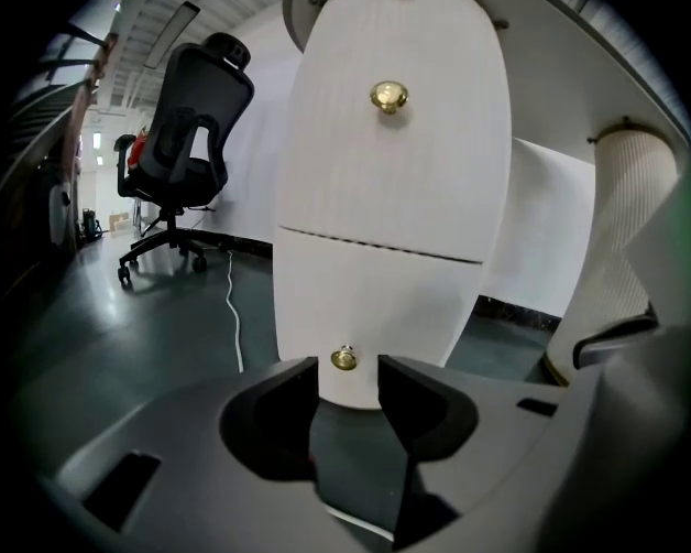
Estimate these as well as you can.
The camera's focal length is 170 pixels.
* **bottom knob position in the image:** (x=344, y=359)
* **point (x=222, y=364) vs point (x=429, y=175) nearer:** point (x=429, y=175)
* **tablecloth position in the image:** Tablecloth not found.
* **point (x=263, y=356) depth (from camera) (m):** 0.303
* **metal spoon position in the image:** Not in frame.
